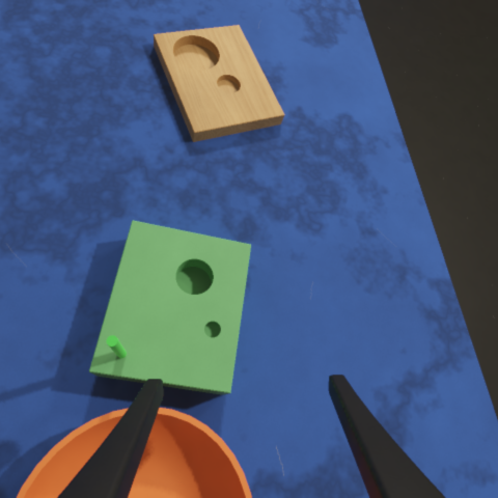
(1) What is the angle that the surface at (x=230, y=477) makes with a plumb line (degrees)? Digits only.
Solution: 29
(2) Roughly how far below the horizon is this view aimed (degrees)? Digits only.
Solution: 65
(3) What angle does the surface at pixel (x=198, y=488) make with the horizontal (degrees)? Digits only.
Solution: 26
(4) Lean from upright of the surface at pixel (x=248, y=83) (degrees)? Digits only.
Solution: 90
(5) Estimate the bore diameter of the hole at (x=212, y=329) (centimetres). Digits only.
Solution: 1
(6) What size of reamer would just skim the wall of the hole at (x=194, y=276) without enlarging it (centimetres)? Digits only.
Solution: 2
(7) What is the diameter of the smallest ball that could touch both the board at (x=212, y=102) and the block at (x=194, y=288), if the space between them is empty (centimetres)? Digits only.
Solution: 9
